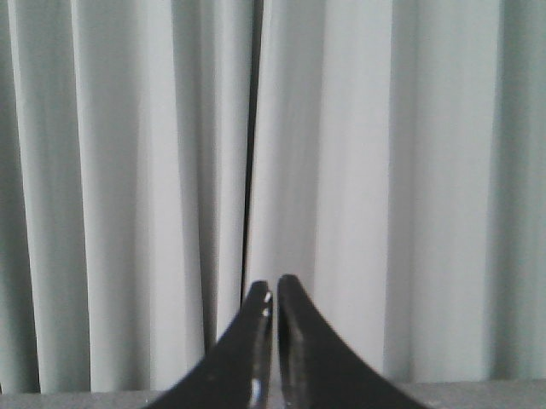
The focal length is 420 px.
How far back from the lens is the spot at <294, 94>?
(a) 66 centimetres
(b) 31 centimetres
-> a
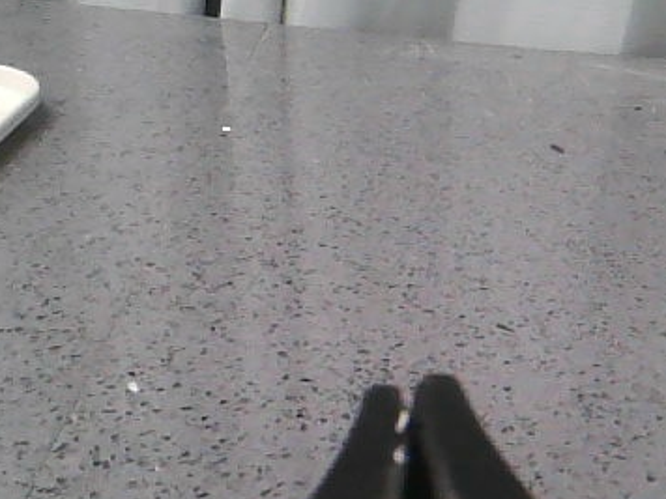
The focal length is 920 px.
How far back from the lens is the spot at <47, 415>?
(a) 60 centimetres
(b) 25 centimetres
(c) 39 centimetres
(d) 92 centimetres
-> b
